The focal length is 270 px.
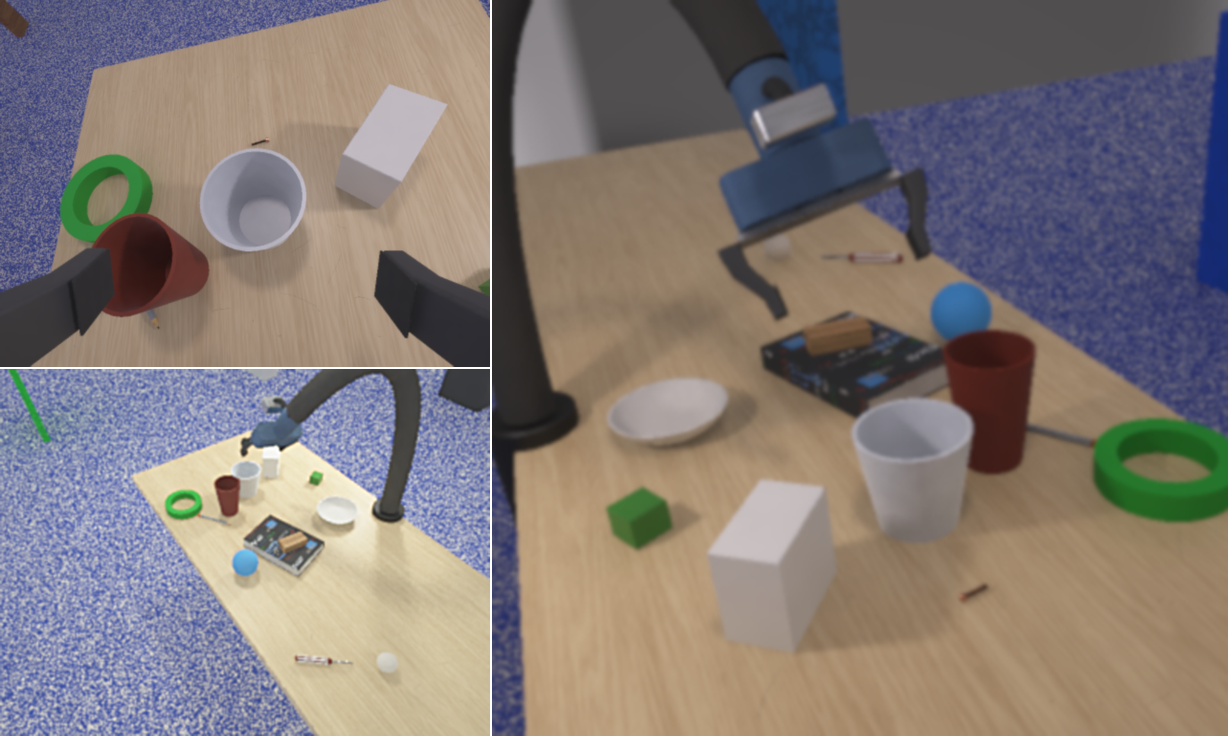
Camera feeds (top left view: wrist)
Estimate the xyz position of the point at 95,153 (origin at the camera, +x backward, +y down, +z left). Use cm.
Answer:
(-38.6, -4.3, 21.3)

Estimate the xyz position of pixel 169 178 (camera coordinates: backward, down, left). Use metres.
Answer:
(-0.343, -0.007, 0.096)

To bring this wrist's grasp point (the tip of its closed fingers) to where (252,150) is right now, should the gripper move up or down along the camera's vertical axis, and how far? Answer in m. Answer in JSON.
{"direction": "up", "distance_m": 0.066}

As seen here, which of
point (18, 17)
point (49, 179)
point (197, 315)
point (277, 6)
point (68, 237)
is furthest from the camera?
point (18, 17)

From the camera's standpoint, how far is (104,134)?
0.396 metres

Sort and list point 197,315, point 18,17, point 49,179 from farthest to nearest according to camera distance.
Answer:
point 18,17, point 49,179, point 197,315

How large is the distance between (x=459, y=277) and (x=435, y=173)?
10.1 cm

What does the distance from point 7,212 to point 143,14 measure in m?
1.269

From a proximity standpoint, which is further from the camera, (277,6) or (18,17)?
(18,17)

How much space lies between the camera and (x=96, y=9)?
1.696 metres

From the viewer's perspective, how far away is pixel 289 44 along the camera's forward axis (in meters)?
0.384

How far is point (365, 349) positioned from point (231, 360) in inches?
4.75

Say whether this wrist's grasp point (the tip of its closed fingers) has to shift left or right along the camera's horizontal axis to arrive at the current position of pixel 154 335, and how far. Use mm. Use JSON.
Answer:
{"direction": "left", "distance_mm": 93}

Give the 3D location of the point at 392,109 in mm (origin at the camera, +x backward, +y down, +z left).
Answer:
(-232, -64, -127)

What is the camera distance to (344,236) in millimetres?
273

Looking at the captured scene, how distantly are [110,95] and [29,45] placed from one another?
73.68 inches

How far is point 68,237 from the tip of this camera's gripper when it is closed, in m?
0.325

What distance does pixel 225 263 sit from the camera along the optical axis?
0.289 m

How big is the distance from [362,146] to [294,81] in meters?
0.171

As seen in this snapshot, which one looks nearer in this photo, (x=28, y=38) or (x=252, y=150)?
(x=252, y=150)

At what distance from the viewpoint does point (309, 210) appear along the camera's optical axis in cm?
29.0

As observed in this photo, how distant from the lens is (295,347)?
247 millimetres

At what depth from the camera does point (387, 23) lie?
0.360 meters

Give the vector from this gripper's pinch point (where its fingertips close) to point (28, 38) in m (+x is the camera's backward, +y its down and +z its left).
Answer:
(-1.630, -0.973, 1.400)

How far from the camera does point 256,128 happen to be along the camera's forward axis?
343mm

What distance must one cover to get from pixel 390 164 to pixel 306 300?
0.147 meters
